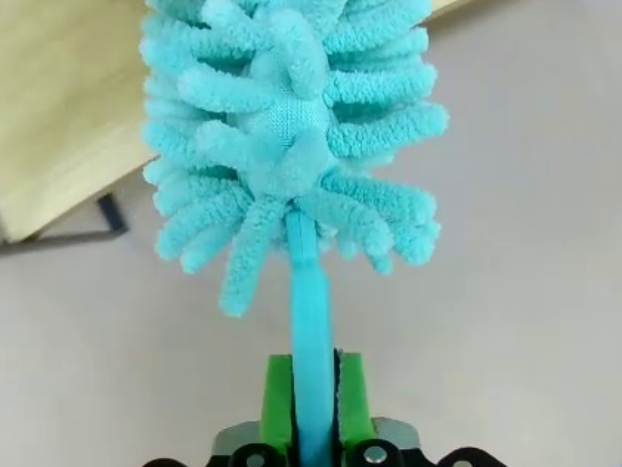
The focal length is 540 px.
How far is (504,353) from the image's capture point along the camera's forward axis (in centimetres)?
38.1

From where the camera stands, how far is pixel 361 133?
0.402 feet

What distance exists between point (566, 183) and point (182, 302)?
11.70 inches

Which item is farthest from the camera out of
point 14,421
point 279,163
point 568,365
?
point 568,365

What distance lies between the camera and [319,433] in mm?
119

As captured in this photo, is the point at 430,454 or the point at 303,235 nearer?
the point at 303,235

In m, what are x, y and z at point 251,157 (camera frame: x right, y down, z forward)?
(-0.013, -0.016, 0.113)

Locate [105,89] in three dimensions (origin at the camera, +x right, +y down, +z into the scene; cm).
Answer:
(-7.8, -5.6, 19.1)

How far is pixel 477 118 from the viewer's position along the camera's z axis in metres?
0.370

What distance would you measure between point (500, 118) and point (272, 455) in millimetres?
333

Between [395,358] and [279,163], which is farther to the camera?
[395,358]

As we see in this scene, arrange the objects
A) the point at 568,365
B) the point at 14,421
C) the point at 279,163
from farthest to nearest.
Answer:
1. the point at 568,365
2. the point at 14,421
3. the point at 279,163

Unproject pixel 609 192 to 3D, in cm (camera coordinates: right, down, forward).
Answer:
(23.9, -3.3, 38.3)

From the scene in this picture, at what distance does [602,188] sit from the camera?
382 mm

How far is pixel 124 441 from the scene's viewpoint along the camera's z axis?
359mm

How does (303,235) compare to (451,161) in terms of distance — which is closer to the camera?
(303,235)

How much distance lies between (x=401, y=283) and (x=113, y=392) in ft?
0.723

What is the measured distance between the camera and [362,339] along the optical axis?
37.0cm

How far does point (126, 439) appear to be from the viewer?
35.9cm

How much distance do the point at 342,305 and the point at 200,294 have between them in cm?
9.8

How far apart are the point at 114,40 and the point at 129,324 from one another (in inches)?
8.73

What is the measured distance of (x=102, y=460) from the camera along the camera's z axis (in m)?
0.358

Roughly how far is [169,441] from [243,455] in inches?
11.61
